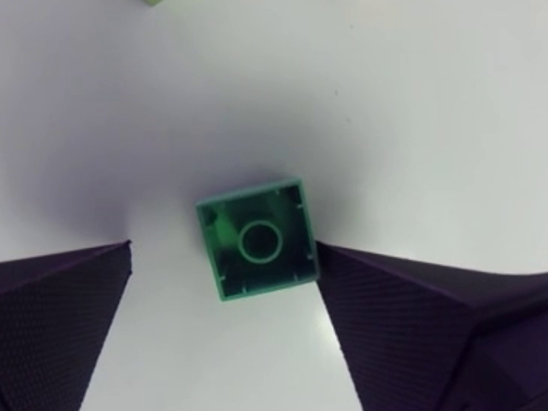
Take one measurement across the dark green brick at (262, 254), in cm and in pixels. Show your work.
Physical span ~ 3.2 cm
Opposite edges: (247, 192), (271, 290)
Span in pixels = sqrt((271 - 247)**2 + (290 - 192)**2) = 101 px
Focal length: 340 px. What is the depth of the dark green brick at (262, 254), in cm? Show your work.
Depth = focal length * physical span / span in pixels = 340 * 3.2 / 101 = 10.8 cm
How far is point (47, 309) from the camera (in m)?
0.06
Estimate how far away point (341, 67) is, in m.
0.12
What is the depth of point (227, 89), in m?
0.12
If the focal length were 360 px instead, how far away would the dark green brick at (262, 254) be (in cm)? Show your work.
Depth = focal length * physical span / span in pixels = 360 * 3.2 / 101 = 11.4 cm
